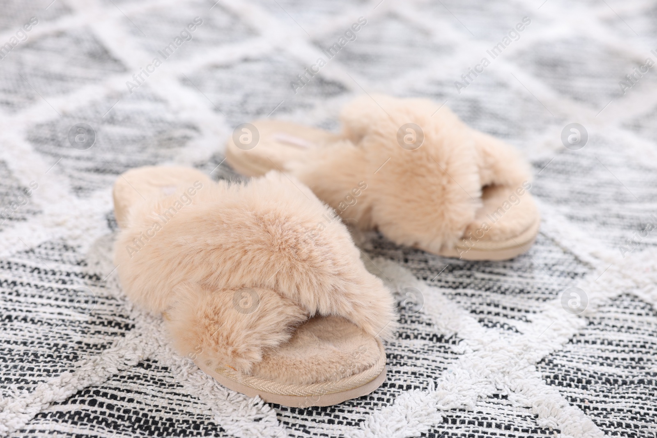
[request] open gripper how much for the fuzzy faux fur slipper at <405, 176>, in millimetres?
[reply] Just about 95 mm.
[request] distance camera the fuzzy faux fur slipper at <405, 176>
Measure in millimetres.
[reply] Depth: 442 mm.
